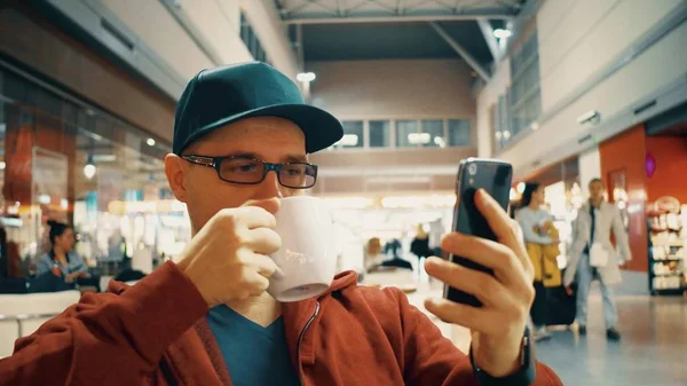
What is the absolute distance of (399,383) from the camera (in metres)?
1.17

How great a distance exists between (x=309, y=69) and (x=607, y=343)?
1851cm

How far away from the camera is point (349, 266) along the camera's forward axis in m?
7.23

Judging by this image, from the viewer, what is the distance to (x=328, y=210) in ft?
3.24

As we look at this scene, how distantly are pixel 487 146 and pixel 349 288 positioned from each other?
802 inches

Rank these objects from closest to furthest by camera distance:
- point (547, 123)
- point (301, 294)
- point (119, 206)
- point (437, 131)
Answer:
point (301, 294) → point (119, 206) → point (547, 123) → point (437, 131)

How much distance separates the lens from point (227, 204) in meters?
1.22

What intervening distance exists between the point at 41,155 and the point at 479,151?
17.1m

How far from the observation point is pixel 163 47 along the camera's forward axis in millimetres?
6922

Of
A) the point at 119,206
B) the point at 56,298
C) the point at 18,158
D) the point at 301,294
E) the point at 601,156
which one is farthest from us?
the point at 601,156

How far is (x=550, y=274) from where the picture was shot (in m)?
5.67

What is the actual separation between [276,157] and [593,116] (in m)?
11.1

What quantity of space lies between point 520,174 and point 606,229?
36.5ft

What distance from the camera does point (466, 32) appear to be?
19141 millimetres

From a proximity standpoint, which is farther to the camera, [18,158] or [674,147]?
[674,147]

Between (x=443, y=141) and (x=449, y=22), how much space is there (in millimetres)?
5253

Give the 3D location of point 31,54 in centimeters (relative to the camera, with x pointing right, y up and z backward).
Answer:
(-256, 113, -448)

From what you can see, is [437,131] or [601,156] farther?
[437,131]

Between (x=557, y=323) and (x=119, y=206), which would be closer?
(x=557, y=323)

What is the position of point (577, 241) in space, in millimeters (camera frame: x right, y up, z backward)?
(2515, -517, -5875)

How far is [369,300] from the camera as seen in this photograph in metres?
1.32

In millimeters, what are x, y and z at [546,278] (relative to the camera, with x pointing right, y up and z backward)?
(2105, -889, -5664)

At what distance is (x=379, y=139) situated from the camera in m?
22.2
